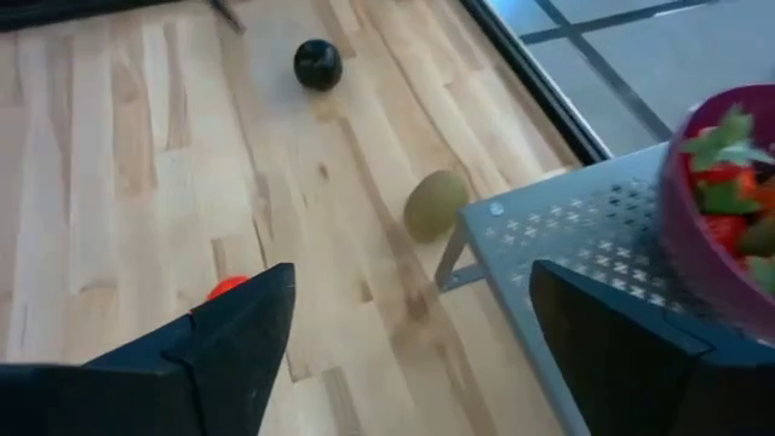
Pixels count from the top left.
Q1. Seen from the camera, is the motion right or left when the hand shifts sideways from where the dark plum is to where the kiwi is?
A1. right

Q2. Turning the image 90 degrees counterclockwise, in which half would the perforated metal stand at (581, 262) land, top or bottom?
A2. top

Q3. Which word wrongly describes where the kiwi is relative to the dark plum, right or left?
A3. left

